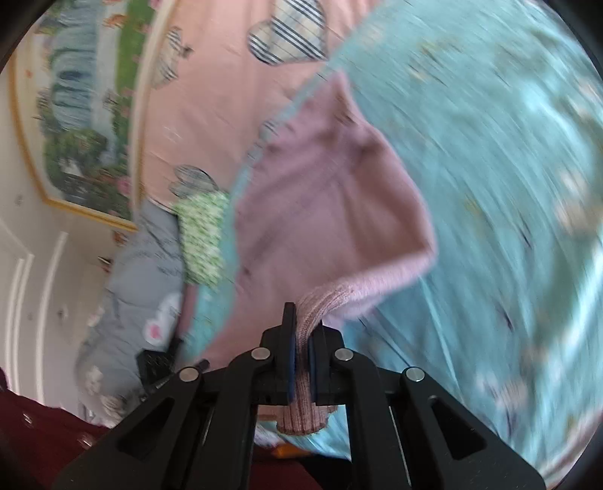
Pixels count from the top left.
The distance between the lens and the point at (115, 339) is 21.1 inches.
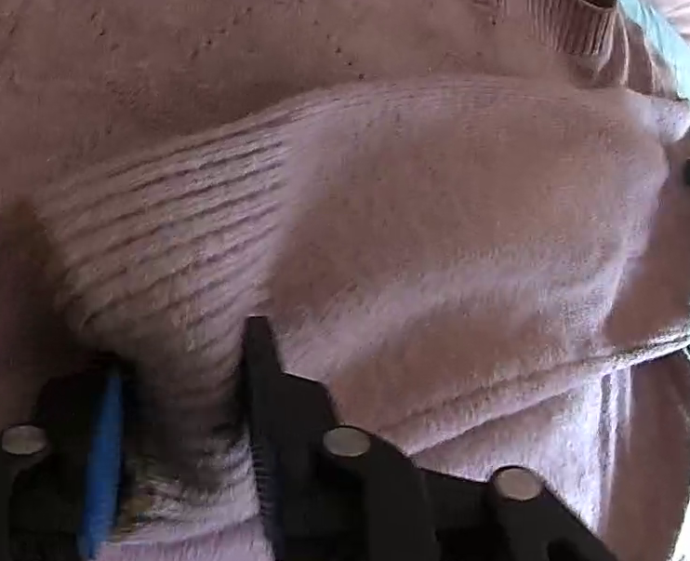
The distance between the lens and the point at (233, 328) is 4.2 inches.
